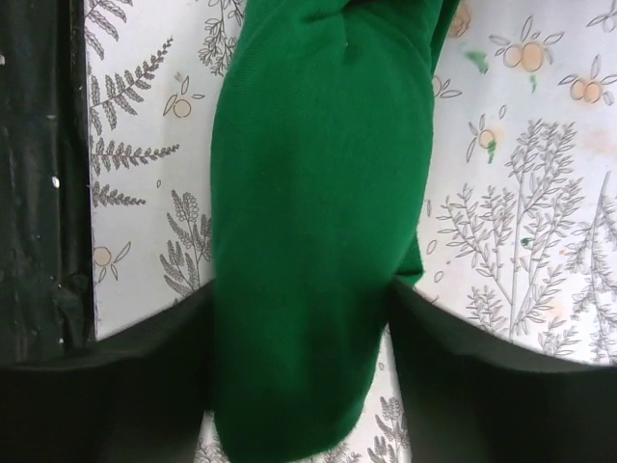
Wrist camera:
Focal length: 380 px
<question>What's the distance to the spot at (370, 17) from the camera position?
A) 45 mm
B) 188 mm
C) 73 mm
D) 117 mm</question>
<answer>D</answer>
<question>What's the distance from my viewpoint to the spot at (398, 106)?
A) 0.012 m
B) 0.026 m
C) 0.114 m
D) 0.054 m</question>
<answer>C</answer>
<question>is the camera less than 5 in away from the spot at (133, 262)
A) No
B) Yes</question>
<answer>A</answer>
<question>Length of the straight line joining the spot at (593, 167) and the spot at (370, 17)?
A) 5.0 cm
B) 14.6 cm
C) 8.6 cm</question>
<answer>B</answer>
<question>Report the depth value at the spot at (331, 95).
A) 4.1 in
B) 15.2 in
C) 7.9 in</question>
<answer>A</answer>
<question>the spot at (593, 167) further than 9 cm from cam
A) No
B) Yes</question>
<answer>B</answer>
